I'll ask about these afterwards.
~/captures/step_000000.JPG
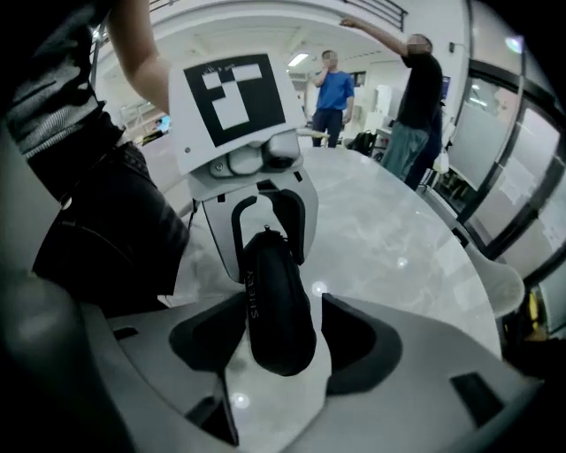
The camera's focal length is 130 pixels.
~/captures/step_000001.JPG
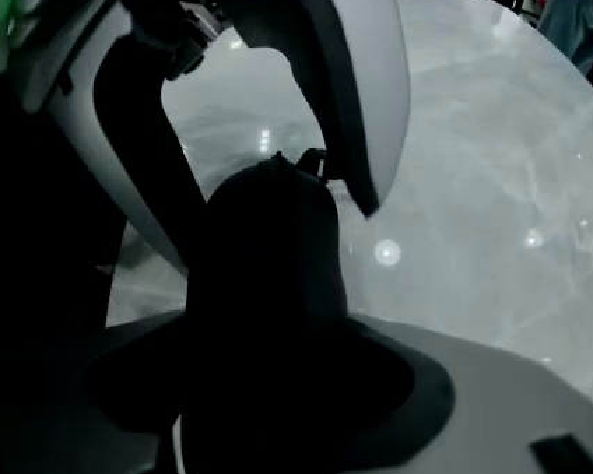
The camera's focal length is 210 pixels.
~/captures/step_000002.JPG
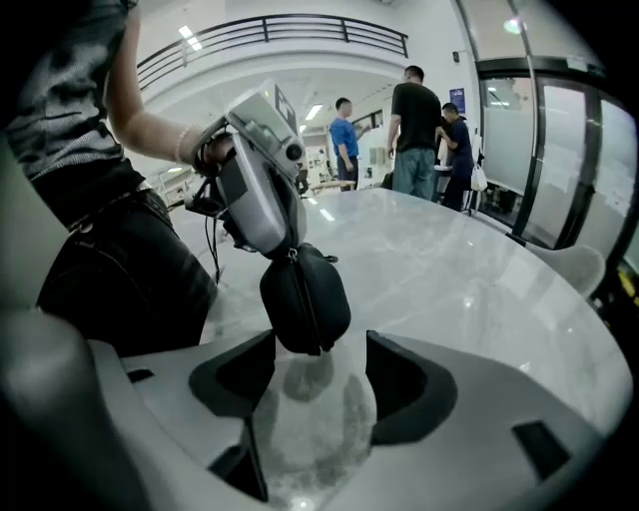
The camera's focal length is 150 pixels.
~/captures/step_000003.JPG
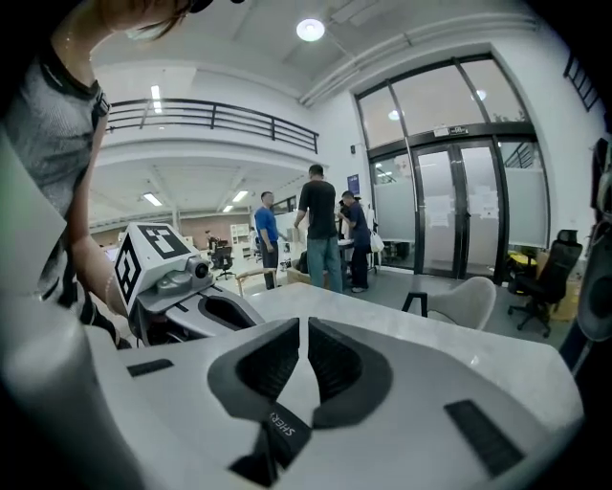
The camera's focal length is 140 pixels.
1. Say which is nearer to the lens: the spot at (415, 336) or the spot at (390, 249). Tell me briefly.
The spot at (415, 336).
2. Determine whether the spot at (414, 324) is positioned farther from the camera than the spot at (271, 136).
Nope.
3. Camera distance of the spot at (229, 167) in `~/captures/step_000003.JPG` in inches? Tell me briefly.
Roughly 104 in.
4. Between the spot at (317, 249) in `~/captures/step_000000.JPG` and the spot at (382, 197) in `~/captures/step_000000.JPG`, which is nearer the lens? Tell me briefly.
It looks like the spot at (317, 249) in `~/captures/step_000000.JPG` is nearer.
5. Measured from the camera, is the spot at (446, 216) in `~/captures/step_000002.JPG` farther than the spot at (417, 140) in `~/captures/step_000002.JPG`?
Nope.
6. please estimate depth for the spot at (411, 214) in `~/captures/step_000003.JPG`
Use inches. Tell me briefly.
Looks like 93 in.
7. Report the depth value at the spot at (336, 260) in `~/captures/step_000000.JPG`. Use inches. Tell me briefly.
Around 8 in.
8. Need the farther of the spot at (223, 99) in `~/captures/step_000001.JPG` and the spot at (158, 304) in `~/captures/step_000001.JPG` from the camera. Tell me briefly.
That's the spot at (223, 99) in `~/captures/step_000001.JPG`.
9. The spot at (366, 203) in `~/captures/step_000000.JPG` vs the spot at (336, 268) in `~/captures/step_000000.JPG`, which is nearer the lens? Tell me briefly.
The spot at (336, 268) in `~/captures/step_000000.JPG` sits closer.
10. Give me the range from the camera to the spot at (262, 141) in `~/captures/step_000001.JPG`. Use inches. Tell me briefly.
6 in, roughly.
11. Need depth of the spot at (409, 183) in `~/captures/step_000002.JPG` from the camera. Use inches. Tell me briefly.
46 in from the camera.
